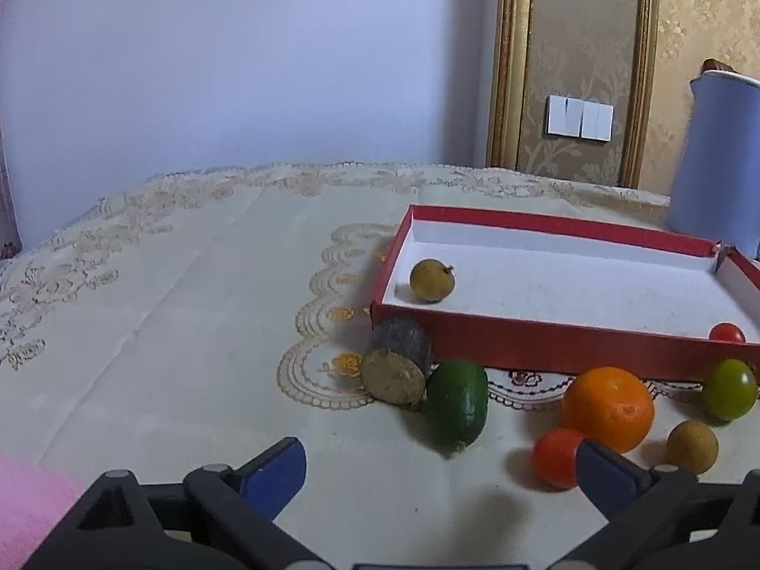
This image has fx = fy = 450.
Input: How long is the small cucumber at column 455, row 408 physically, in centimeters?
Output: 3.9
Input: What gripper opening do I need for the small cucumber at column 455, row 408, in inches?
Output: 1.1
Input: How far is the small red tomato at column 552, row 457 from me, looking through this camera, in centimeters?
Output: 17.0
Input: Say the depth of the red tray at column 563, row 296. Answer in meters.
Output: 0.324
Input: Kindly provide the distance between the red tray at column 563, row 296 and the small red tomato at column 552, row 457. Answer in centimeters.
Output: 17.7
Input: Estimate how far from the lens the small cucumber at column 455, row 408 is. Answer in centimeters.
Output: 18.7
